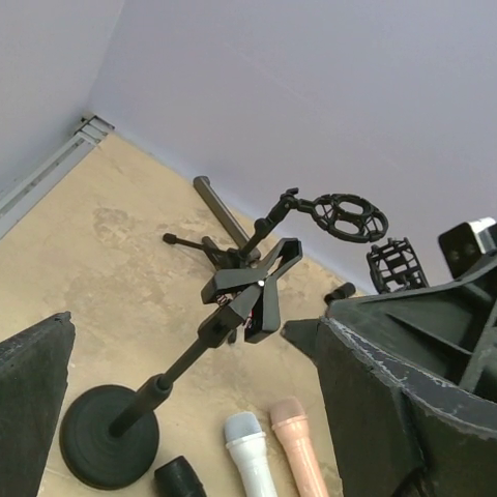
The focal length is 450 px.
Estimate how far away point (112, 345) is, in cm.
55.7
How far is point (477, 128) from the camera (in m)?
0.68
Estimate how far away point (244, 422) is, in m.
0.54
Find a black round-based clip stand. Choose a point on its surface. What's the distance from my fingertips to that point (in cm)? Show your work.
Where the fingertips would meet: pixel (195, 325), depth ~ 14.8 cm
Black round-based clip stand: pixel (110, 460), depth ~ 46.1 cm
Forward = object depth - fingertip depth = 46.1 - 14.8 = 31.3 cm
Right of the fingertips ~ -10.6 cm
Down from the fingertips ~ 19.2 cm
Straight-line distance = sqrt(forward**2 + right**2 + down**2) = sqrt(31.3**2 + (-10.6)**2 + 19.2**2) = 38.2 cm
